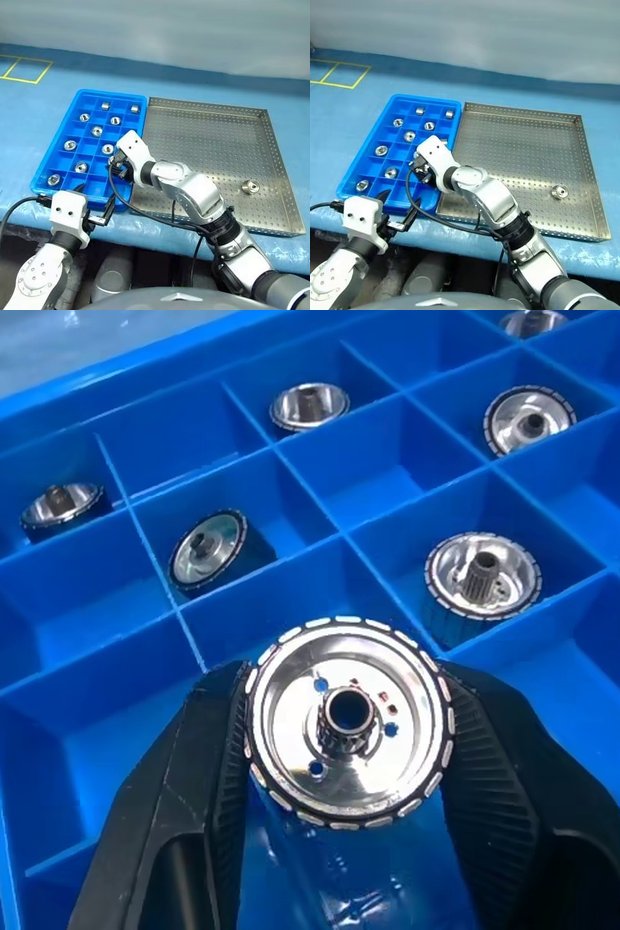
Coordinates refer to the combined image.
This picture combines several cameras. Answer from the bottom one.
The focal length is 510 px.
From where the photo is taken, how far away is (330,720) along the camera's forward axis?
8.4 centimetres

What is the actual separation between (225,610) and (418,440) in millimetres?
103

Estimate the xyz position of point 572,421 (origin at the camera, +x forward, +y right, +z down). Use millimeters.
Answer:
(187, 94, -71)

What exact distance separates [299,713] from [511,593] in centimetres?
9.2

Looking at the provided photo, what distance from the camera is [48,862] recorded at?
104 mm

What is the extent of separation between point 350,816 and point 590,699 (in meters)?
0.10

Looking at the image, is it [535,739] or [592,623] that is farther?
[592,623]

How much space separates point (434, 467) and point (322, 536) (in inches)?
2.24

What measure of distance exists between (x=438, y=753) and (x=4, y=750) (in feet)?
0.34

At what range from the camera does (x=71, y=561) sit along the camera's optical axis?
170 millimetres

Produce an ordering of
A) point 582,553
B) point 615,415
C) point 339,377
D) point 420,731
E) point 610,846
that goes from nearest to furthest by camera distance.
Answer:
point 610,846 → point 420,731 → point 582,553 → point 615,415 → point 339,377

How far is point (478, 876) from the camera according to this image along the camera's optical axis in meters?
0.08

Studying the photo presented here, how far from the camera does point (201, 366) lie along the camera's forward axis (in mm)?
196

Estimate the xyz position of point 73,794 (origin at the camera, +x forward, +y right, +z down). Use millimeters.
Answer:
(145, -69, 51)

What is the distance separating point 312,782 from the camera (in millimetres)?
85

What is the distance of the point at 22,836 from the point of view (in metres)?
0.11

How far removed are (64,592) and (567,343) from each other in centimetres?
21.9

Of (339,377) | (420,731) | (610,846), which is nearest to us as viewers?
(610,846)

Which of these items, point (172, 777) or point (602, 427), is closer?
point (172, 777)

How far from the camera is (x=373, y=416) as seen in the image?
0.19 metres

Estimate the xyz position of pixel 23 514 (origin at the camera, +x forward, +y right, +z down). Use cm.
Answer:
(19.1, -11.1, -4.1)

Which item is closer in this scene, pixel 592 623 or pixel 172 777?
pixel 172 777

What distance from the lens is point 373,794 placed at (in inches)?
3.30
